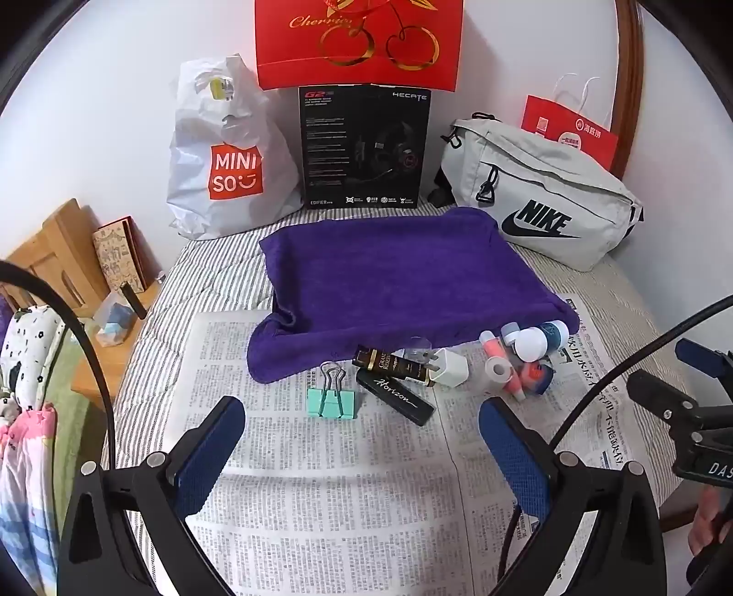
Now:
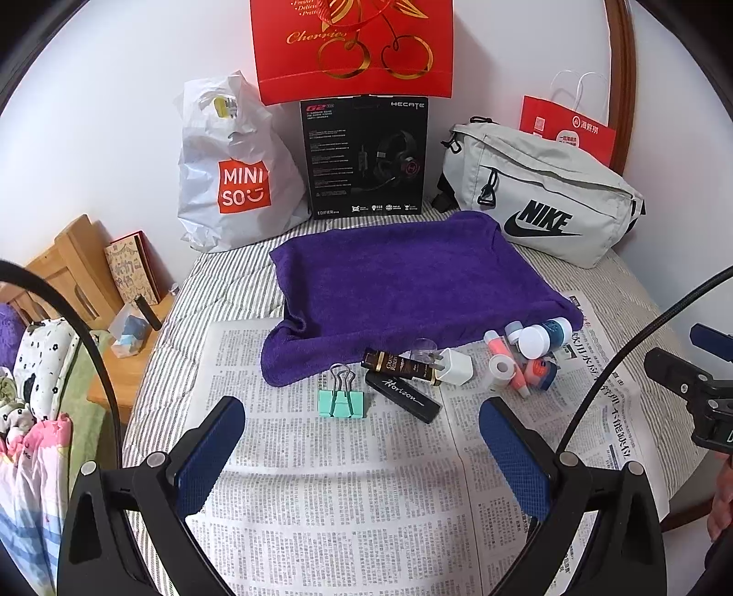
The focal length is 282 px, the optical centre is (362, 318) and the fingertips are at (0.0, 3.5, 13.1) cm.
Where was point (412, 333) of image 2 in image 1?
[406, 331]
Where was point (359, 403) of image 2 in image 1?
[349, 403]
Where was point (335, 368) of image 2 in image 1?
[325, 366]
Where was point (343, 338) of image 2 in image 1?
[334, 334]
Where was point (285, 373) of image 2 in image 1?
[272, 369]
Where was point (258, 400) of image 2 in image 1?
[243, 397]
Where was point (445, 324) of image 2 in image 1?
[440, 323]
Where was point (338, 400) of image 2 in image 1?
[328, 400]
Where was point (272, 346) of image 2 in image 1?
[260, 340]
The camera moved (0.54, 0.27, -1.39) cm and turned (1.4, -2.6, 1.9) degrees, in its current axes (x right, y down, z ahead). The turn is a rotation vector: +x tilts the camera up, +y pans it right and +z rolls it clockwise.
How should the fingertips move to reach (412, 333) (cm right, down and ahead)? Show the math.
Match in image 1: (406, 331)
Lens distortion: small
With the camera's turn undone = (406, 331) rotated by (-1.4, 2.6, -1.9) degrees = (420, 336)
Parallax in x = 420 - 412 = 8 px, too small to triangulate
Estimated depth: about 27.9 cm
Right of the camera = (x - centre x) * depth / focal length = (412 - 362) * 27.9 / 282 = 4.9 cm
Down from the camera = (y - centre y) * depth / focal length = (333 - 318) * 27.9 / 282 = 1.5 cm
From the fingertips = (right, down, depth) - fingertips = (4.9, 1.5, 27.9) - (0.0, 3.5, 13.1) = (4.9, -2.0, 14.8) cm
Is that point where the fingertips would close? no
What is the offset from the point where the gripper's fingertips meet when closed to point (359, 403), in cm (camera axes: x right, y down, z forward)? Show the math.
Match in image 1: (349, 403)
Lens distortion: small
With the camera's turn undone = (349, 403) rotated by (-1.4, 2.6, -1.9) degrees = (365, 411)
Parallax in y = 411 - 403 = 8 px, too small to triangulate
Estimated depth: about 25.1 cm
Right of the camera: about -0.3 cm
Down from the camera: about 7.8 cm
From the fingertips = (right, down, depth) - fingertips = (-0.3, 7.8, 25.1) - (0.0, 3.5, 13.1) = (-0.3, 4.3, 12.0) cm
Is that point where the fingertips would close? no
